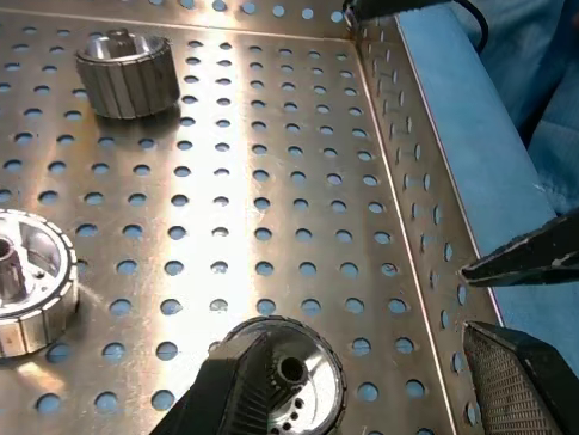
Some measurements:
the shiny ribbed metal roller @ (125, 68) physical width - 3.6 centimetres.
